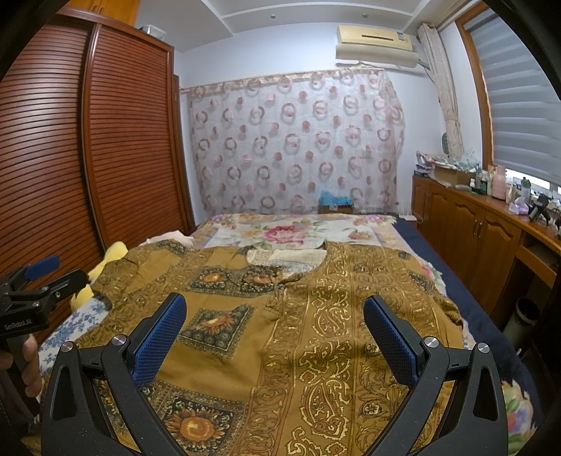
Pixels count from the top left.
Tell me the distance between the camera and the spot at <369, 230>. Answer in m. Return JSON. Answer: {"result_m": 1.22}
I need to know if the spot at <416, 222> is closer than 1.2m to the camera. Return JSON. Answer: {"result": false}
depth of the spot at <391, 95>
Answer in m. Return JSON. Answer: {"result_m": 1.61}
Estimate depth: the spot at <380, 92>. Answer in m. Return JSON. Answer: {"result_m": 1.63}
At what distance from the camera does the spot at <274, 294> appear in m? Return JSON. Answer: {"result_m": 0.33}
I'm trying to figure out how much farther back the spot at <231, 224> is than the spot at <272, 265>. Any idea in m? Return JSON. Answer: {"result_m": 1.07}
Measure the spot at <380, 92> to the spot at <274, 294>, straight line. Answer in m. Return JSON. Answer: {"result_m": 2.24}
